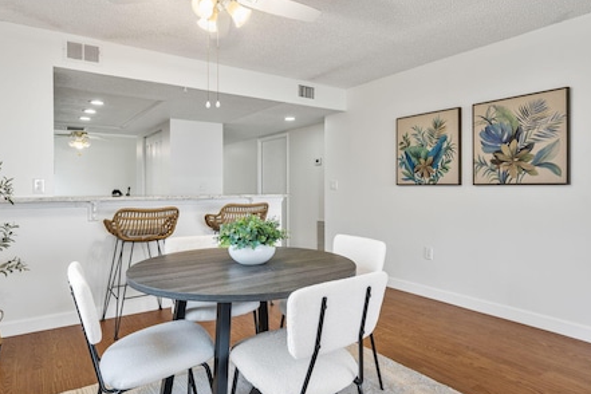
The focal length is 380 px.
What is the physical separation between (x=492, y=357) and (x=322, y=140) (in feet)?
13.1

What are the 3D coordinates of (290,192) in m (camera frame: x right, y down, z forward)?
(-0.11, -0.10, 6.74)

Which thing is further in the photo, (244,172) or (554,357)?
(244,172)

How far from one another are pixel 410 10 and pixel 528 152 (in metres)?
1.52

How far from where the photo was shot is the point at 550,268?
303cm

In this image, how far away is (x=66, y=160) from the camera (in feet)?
26.5

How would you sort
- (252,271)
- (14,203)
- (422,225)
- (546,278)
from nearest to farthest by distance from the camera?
(252,271), (14,203), (546,278), (422,225)

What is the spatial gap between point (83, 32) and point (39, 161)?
108cm

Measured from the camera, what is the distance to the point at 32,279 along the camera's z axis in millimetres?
2876

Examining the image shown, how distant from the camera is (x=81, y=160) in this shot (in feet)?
27.0

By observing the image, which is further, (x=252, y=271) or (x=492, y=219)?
(x=492, y=219)

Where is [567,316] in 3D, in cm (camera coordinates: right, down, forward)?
(206, 90, 295)

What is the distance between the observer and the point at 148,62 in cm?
334

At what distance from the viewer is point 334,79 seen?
4.34 metres

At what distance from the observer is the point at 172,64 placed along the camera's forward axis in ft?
11.4

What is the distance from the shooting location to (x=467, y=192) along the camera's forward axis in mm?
3569

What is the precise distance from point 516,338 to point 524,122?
169 centimetres

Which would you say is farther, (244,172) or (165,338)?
(244,172)

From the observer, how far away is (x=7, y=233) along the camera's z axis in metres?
2.68

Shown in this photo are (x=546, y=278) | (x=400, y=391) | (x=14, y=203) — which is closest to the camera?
(x=400, y=391)

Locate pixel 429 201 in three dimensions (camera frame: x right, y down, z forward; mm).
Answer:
(1364, 39, 3881)

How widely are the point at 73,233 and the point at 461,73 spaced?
373 centimetres

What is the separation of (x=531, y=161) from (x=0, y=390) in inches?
154
